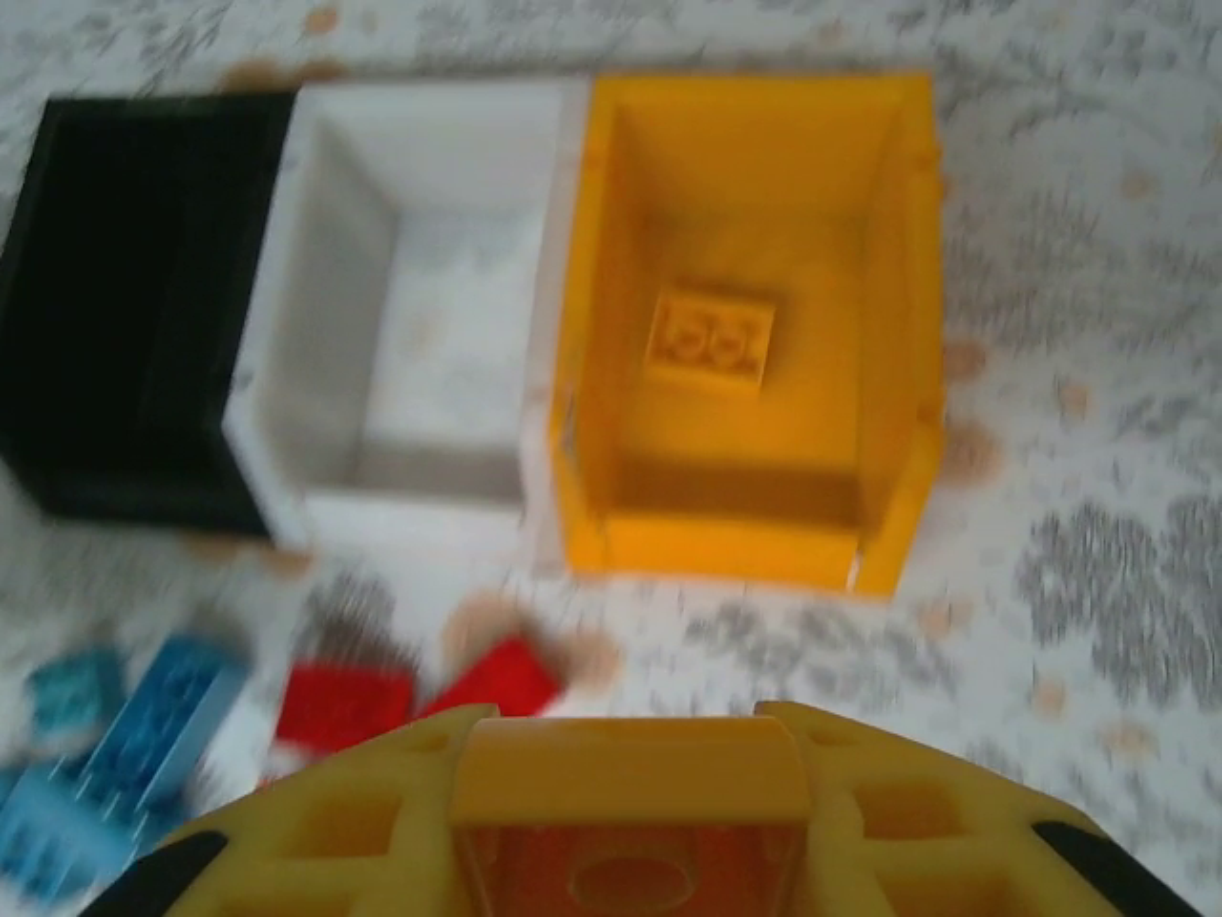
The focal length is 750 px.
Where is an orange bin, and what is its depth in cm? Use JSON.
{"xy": [898, 325], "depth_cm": 26.1}
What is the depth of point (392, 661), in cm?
32.0
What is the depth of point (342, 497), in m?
0.290
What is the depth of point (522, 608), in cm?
31.6
